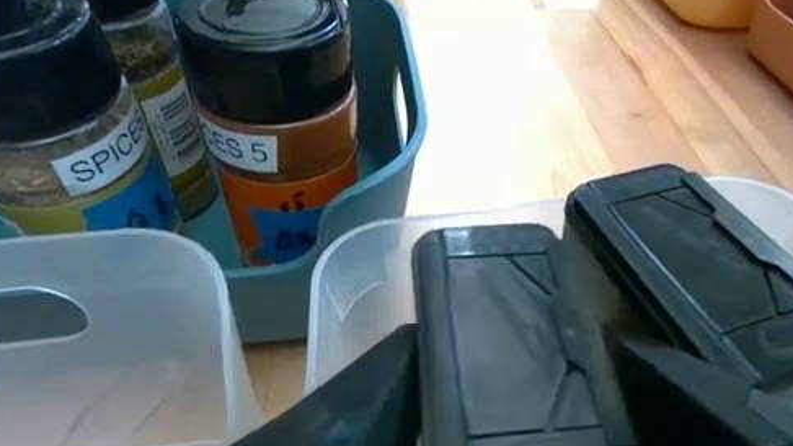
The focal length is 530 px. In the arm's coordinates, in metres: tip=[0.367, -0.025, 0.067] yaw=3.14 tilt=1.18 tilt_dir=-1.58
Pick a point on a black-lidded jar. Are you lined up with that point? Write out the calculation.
Black-lidded jar: pixel (43, 129)
Where the gripper would land if lowered straight down: (509, 351)
Error right in the picture ~ -0.110 m
Error up in the picture ~ 0.046 m
Picture right, in the arm's axes = (cos(yaw), sin(yaw)) = (cos(3.14), sin(3.14)) = (-1.000, 0.002)
Picture up, in the arm's axes = (-sin(yaw), cos(yaw)) = (-0.002, -1.000)
Move = error right * picture right + error up * picture up = -0.110 * (-1.000, 0.002) + 0.046 * (-0.002, -1.000) = (0.110, -0.046) m
Goal = tip + move = (0.367, -0.025) + (0.110, -0.046) = (0.477, -0.071) m
Length of the move = sqrt(0.110**2 + (-0.046)**2) = 0.119 m
Lined up (within 0.02 m)? 0.119 >= 0.02, so no
